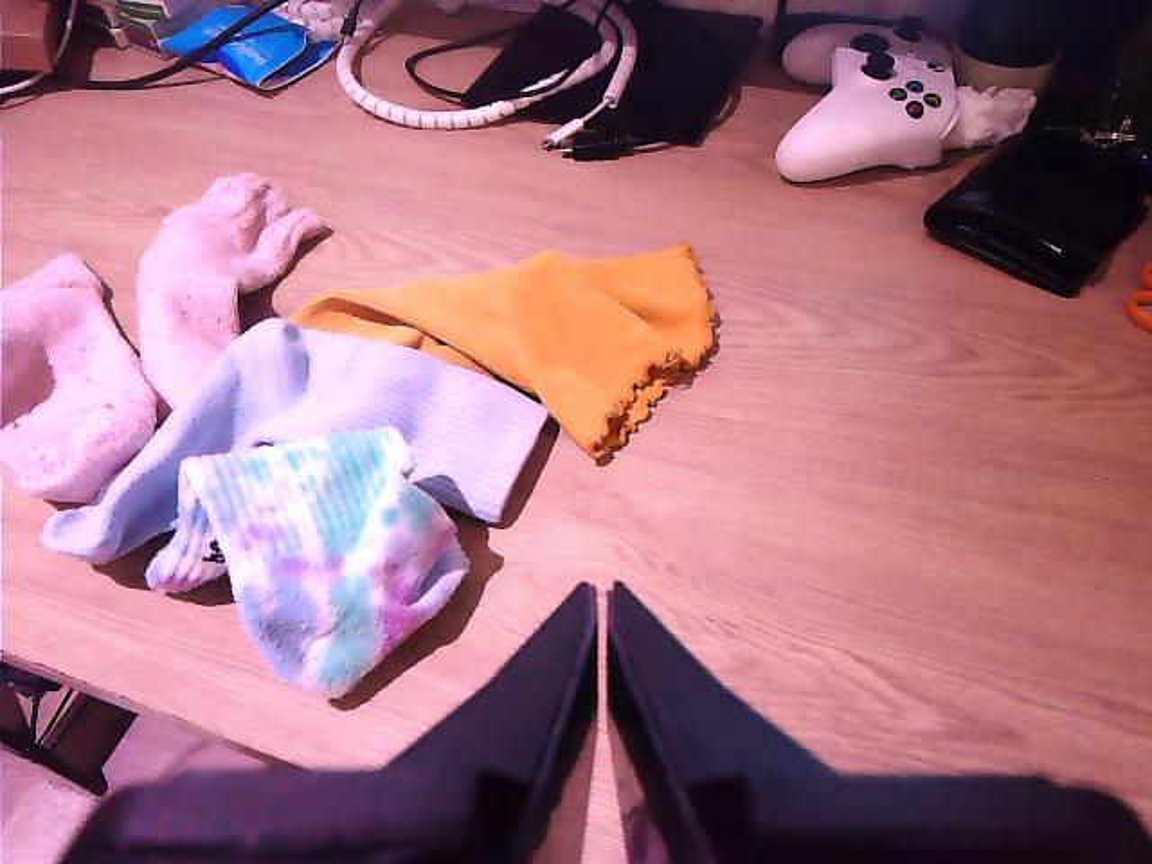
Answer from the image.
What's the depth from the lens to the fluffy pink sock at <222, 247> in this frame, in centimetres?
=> 47.7
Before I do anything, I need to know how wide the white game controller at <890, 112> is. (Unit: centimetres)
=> 8.6
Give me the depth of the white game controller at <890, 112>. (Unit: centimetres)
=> 48.6
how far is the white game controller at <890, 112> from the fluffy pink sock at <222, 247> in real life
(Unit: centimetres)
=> 40.1
